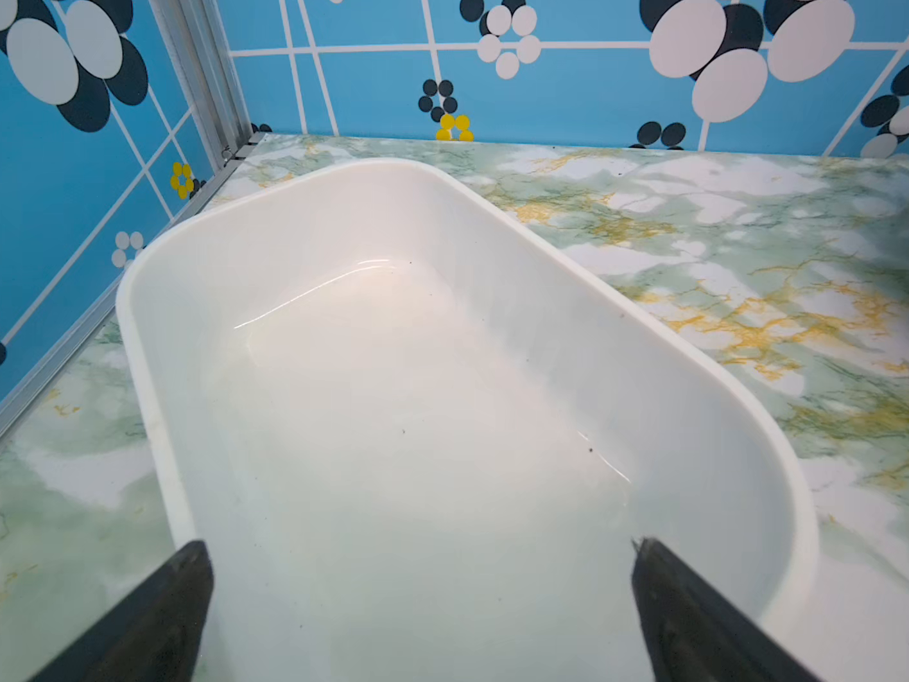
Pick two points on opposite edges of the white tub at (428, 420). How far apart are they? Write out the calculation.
Real span ≈ 17.2 cm
Edge pixels: (171, 526), (740, 384)
Span in the image = √((740 - 171)² + (526 - 384)²) = 586 px
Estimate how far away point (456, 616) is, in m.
0.158
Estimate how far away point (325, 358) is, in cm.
23.8
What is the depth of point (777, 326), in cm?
23.8
